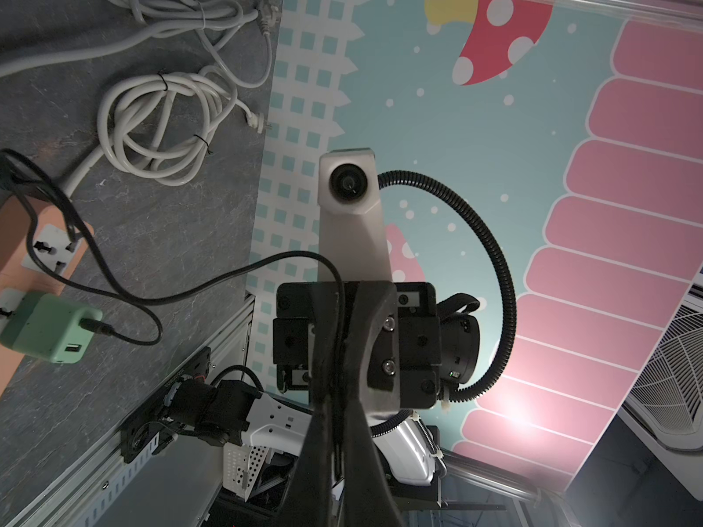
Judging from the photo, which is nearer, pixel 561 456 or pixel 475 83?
pixel 475 83

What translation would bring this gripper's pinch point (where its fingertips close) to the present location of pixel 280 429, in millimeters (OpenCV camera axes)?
(-109, 198, 371)

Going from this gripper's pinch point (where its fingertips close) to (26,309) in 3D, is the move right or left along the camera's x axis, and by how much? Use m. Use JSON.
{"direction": "left", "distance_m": 0.237}

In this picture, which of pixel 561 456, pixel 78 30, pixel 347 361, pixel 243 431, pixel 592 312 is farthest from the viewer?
pixel 561 456

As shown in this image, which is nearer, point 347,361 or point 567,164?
point 347,361

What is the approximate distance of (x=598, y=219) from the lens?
24.81 inches

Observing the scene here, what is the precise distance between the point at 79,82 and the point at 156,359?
34.7 centimetres

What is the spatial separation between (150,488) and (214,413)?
0.199 metres

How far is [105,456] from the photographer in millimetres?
375

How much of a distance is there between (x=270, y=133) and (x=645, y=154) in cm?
76.7

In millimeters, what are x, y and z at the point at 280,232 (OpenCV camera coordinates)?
(-181, -73, 730)

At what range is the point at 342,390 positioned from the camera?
112 millimetres

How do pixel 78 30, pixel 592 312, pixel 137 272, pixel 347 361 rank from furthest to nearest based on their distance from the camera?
pixel 592 312 > pixel 137 272 > pixel 78 30 > pixel 347 361

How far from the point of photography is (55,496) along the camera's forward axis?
31.4cm

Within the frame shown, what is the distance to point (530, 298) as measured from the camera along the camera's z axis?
2.254ft

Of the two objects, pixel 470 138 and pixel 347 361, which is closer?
pixel 347 361

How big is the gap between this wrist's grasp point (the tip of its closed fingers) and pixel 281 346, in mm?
103

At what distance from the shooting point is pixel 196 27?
12.22 inches

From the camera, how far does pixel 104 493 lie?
38.6cm

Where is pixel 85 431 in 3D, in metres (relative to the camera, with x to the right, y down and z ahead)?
(-0.312, 0.184, 0.332)

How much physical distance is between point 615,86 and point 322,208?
0.705 m

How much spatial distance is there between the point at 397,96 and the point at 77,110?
549mm

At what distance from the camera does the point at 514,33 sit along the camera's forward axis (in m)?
0.571

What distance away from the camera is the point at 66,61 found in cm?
22.1

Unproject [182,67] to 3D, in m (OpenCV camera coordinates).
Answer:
(-0.204, -0.221, 0.339)

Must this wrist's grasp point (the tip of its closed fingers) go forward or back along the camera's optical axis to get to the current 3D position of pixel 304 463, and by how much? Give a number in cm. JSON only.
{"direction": "back", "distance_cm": 2.7}

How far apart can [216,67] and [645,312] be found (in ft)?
3.010
